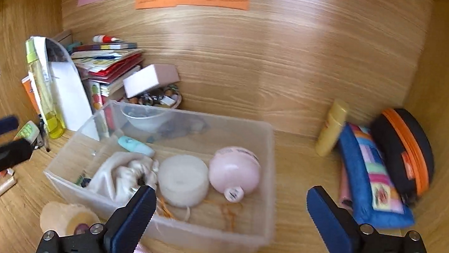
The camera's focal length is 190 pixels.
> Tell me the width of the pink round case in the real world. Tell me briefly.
In reality, the pink round case is 6.4cm wide.
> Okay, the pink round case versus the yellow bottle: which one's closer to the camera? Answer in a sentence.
Between the yellow bottle and the pink round case, the nearer to the camera turns out to be the pink round case.
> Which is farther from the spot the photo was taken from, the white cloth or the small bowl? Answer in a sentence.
For the white cloth versus the small bowl, the deeper object is the small bowl.
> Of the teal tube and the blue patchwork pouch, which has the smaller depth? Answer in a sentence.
Looking at the teal tube and the blue patchwork pouch, the camera sits closer to the blue patchwork pouch.
